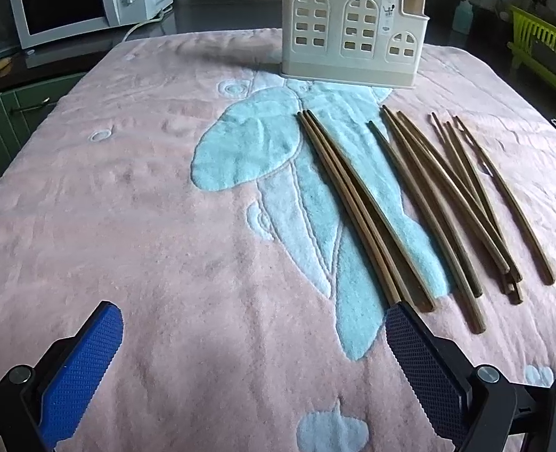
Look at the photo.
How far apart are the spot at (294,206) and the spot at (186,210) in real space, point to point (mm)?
81
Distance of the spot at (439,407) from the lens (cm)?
7
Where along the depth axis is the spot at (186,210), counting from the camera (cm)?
24
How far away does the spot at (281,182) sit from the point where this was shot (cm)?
26
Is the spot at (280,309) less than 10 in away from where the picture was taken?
Yes.
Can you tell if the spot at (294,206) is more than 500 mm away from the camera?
No.
